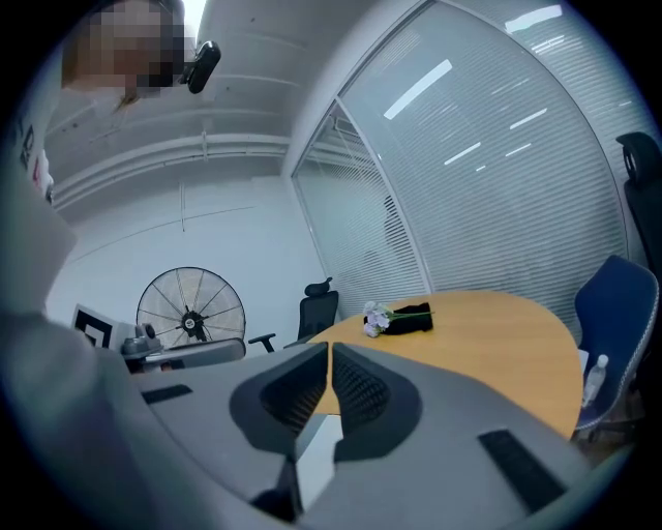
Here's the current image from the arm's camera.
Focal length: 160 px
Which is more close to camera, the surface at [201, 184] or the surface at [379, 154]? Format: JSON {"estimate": "surface at [379, 154]"}
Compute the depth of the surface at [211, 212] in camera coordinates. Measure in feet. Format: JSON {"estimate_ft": 5.0}
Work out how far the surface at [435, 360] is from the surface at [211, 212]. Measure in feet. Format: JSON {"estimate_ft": 7.4}
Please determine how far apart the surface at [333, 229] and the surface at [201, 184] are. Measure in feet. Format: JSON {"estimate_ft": 6.0}
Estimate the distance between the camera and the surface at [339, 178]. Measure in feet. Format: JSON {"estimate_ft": 4.0}
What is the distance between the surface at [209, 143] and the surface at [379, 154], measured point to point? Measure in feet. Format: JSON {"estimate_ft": 5.9}
